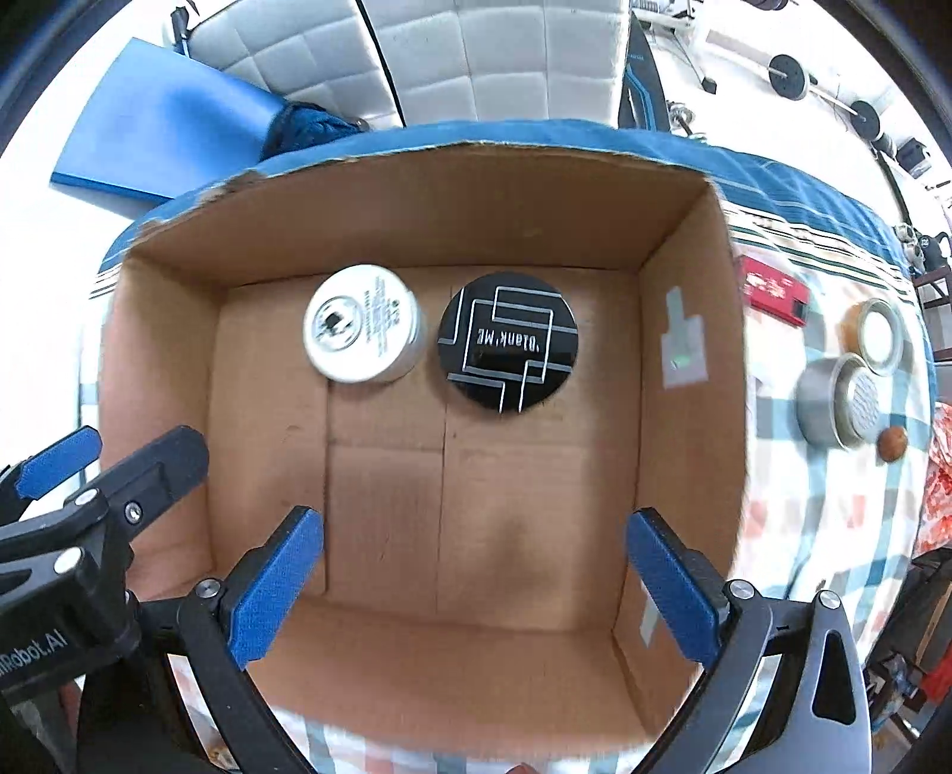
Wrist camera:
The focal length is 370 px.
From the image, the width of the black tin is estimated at 7.4 cm.
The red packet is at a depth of 18.9 cm.
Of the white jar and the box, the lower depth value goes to the box.
